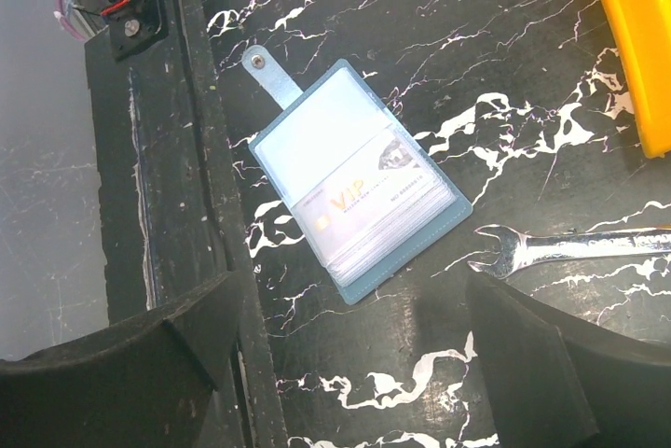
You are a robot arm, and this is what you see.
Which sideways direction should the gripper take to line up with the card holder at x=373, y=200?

right

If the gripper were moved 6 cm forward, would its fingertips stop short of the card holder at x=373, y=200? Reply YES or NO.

YES

